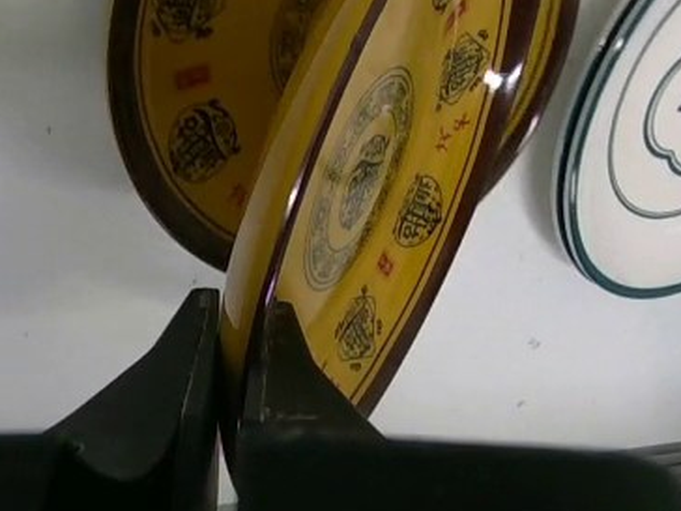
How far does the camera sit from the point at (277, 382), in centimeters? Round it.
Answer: 10
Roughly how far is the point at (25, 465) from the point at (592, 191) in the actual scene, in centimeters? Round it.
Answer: 29
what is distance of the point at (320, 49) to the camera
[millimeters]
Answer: 116
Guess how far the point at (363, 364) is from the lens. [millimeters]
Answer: 213
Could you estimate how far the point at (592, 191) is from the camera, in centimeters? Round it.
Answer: 30
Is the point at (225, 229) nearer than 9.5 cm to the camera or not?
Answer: no
